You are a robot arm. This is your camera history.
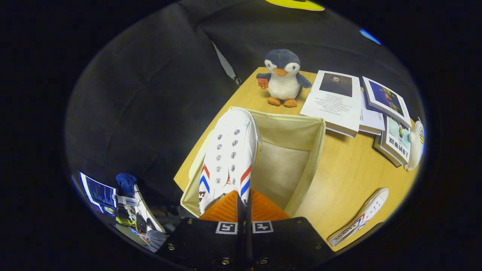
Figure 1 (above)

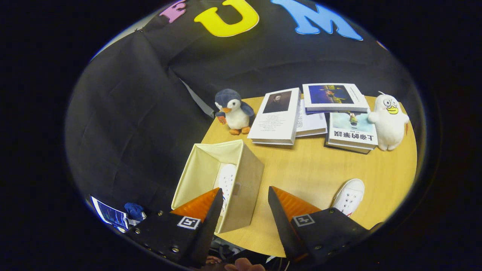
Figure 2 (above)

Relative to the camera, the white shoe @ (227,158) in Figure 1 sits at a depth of 144 millimetres.
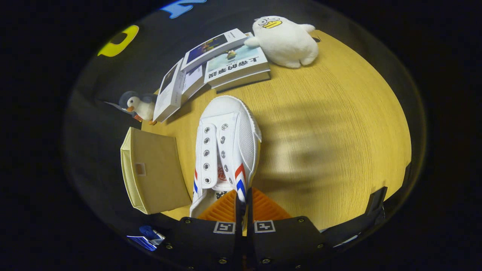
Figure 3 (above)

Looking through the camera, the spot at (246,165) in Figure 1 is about 126 millimetres away.
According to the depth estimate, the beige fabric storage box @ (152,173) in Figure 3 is 252 millimetres from the camera.
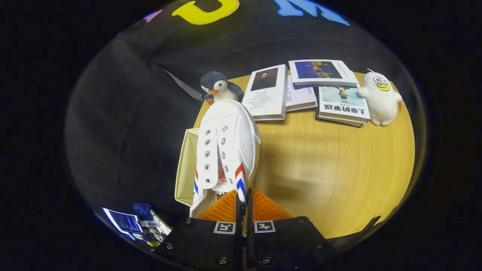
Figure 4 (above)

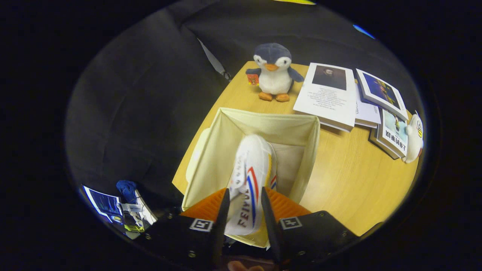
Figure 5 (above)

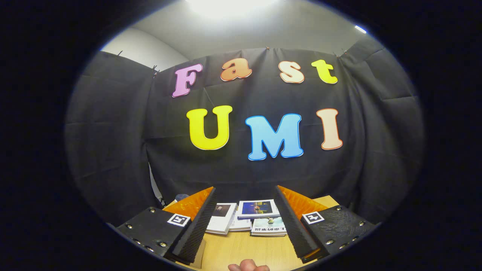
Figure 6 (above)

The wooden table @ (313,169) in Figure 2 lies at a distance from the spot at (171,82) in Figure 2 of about 1137 millimetres.
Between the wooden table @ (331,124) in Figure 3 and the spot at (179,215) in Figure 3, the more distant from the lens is the spot at (179,215) in Figure 3.
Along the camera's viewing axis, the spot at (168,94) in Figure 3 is 320 millimetres out.
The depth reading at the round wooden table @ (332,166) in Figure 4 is 295 millimetres.
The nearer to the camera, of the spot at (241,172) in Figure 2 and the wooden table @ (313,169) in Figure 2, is the spot at (241,172) in Figure 2.
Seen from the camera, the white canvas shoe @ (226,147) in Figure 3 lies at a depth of 133 millimetres.
